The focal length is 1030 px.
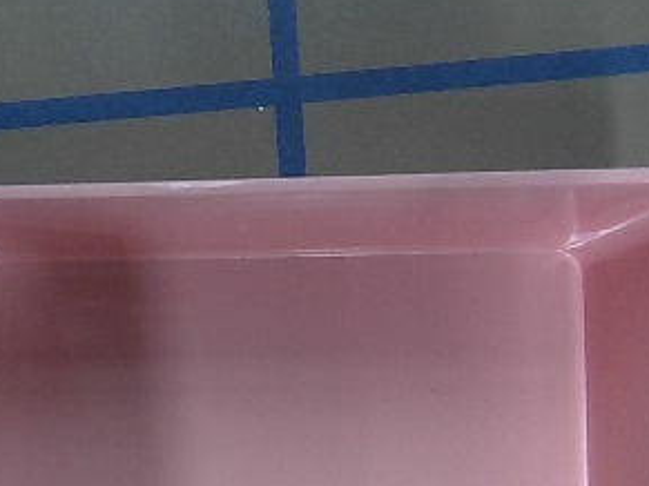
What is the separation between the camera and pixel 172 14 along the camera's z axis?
1.291 feet

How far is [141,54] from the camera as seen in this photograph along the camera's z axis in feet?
1.284

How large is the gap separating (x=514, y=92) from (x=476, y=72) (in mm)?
16

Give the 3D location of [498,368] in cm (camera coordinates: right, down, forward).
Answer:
(6.2, 4.6, 38.0)

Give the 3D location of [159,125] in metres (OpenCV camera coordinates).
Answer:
(-0.062, -0.044, 0.389)

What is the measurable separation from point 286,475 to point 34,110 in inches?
6.60

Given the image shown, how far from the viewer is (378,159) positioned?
1.281 feet

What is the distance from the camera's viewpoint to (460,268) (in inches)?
15.07

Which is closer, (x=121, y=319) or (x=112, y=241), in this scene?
(x=112, y=241)

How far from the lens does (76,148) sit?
38.7 cm

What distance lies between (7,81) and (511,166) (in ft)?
0.628

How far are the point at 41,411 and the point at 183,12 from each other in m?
0.160

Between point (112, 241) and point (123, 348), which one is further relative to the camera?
point (123, 348)

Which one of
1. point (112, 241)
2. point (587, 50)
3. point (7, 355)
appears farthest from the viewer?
point (587, 50)

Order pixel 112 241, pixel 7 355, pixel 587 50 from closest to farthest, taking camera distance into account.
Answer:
pixel 112 241 < pixel 7 355 < pixel 587 50

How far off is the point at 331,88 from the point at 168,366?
0.394ft

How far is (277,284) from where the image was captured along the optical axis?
14.97 inches

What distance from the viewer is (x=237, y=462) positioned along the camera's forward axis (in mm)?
373

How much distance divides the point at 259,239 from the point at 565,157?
120mm

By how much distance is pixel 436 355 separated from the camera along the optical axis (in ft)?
1.245

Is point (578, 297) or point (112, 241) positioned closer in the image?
point (112, 241)

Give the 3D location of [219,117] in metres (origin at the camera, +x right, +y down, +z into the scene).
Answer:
(-0.040, -0.047, 0.390)

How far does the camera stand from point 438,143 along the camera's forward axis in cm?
39.2
